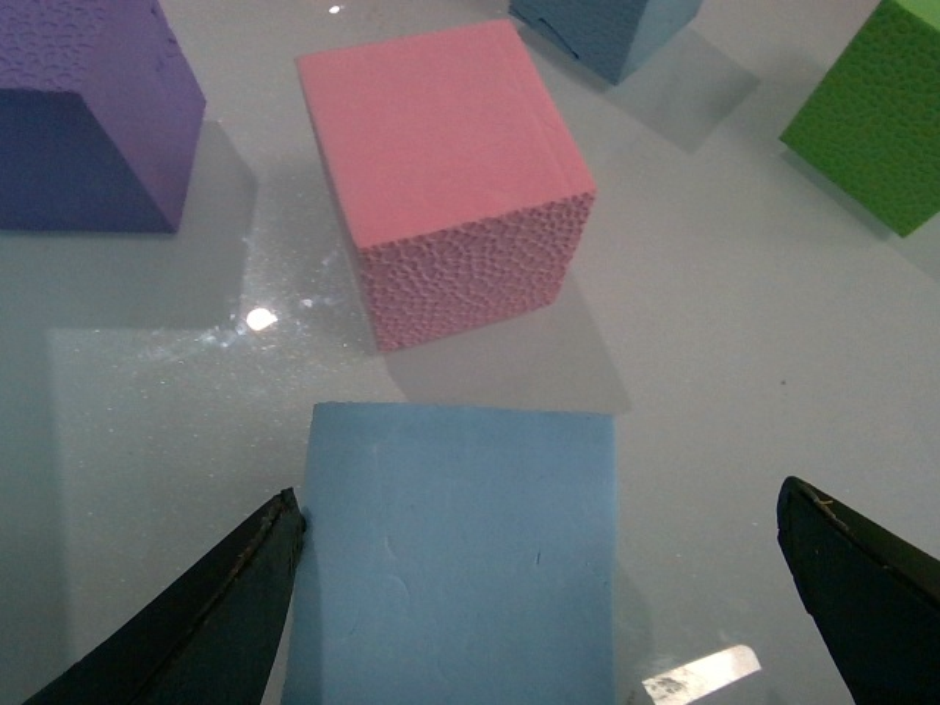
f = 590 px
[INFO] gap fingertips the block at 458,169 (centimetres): 8
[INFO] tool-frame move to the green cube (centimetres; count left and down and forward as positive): -13, -4, 14
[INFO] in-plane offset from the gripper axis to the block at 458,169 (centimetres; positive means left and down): 1, -4
